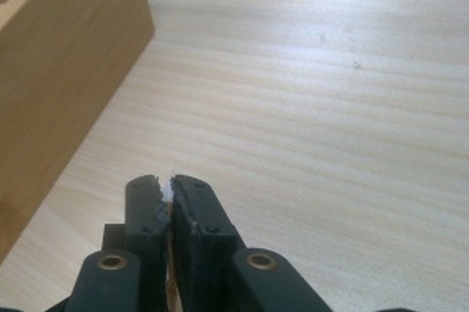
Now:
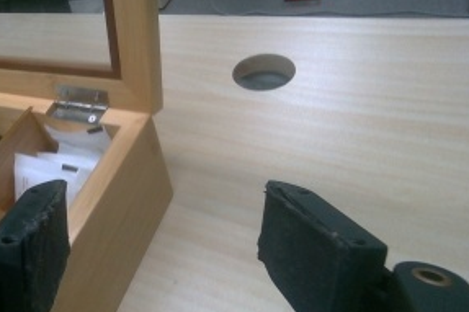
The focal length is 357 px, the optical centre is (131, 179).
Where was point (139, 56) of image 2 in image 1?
out of view
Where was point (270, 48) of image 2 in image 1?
out of view
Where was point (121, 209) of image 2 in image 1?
[87, 3]
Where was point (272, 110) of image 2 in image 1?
out of view
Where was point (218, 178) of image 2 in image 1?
[205, 14]
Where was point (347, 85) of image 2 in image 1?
out of view
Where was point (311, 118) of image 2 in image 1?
out of view
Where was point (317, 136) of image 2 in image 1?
out of view
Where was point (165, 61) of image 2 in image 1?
out of view
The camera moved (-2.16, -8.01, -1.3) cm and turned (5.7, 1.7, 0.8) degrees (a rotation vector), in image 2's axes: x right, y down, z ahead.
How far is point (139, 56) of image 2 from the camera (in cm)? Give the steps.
Same point in image 1: out of view, so can't triangulate
Estimated depth ≈ 17.6 cm
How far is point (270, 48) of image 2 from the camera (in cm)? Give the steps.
Same point in image 1: out of view, so can't triangulate
Estimated depth ≈ 31.7 cm
